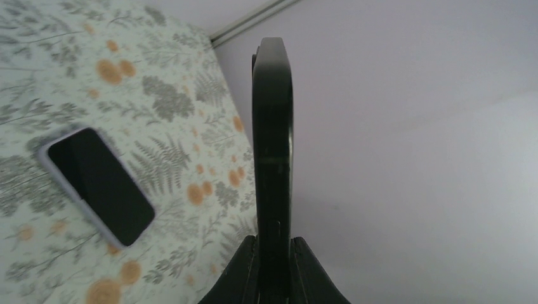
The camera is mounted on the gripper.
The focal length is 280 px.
grip width for the pale-rimmed phone ... 3 inches
approx. length of the pale-rimmed phone ... 6 inches
